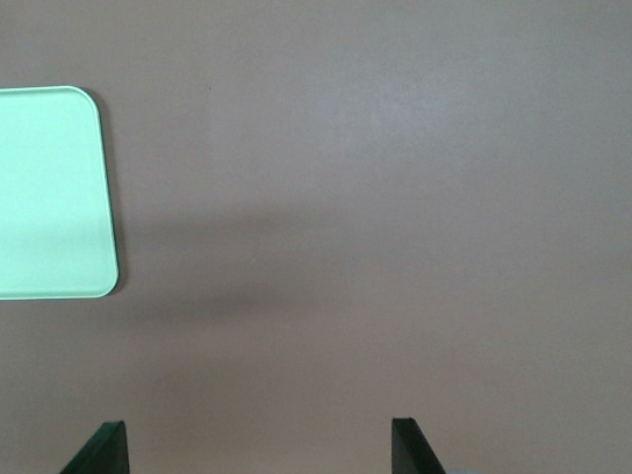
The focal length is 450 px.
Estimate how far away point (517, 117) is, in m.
0.523
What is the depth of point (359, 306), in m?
0.586
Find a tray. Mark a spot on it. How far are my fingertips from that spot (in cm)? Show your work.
Where the fingertips would meet: at (260, 425), depth ≈ 16.4 cm
Tray: at (14, 213), depth ≈ 58.0 cm
Ahead = object depth − fingertip depth = 58.0 − 16.4 = 41.6 cm
Right of the fingertips ≈ -34.7 cm
Down from the fingertips ≈ -12.3 cm
Distance = √(ahead² + right² + down²) = √(41.6² + (-34.7)² + (-12.3)²) = 55.6 cm
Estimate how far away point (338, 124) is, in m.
0.536
